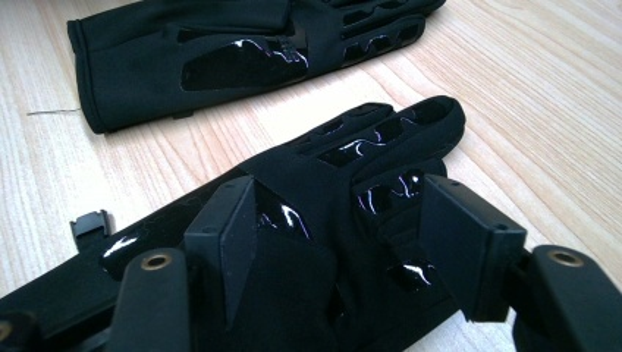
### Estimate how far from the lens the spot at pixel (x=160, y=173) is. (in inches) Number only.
6

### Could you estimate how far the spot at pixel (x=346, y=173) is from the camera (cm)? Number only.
13

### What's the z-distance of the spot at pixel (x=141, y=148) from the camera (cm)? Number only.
15

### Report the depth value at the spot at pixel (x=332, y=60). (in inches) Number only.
7

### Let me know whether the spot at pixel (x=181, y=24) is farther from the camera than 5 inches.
Yes.

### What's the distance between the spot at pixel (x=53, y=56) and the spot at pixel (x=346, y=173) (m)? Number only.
0.19

